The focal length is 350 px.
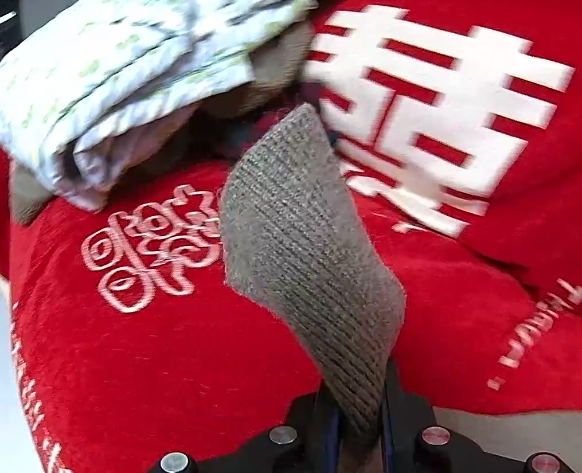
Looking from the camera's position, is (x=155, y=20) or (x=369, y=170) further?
(x=369, y=170)

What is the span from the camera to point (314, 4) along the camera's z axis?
0.465m

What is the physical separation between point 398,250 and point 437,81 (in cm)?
21.5

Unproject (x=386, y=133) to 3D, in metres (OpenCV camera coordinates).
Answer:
(0.119, -0.137, 0.435)

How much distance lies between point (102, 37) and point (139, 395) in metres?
0.380

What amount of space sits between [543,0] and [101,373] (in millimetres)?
591

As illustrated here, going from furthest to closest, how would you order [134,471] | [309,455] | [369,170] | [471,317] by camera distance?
[369,170] → [471,317] → [134,471] → [309,455]

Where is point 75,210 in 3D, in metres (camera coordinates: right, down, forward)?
(-0.303, -0.044, 0.427)

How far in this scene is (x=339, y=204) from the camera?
8.9 centimetres

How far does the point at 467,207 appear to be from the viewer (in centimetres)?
38.0

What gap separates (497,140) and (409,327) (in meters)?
0.229

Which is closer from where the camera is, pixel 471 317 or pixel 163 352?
pixel 163 352

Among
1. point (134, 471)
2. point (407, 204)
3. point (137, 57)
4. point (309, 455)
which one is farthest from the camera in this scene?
point (407, 204)

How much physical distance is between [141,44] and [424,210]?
1.306 feet

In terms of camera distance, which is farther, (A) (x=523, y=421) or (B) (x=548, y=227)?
(B) (x=548, y=227)

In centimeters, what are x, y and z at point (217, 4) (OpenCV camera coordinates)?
(-11.0, -29.9, 38.1)

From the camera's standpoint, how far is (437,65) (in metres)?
0.371

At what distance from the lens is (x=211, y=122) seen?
0.486 meters

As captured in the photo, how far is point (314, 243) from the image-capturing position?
86 millimetres

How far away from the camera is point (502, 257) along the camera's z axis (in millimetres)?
346

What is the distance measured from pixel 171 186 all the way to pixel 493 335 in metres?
0.415

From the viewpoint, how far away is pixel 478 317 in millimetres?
295

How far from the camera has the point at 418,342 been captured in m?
0.271
